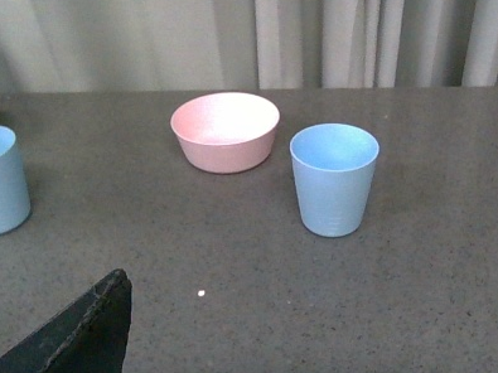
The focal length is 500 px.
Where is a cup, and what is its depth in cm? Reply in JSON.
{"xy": [335, 155], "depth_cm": 47.2}
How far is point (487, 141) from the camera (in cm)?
60.2
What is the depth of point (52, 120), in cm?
65.5
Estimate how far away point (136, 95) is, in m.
0.72
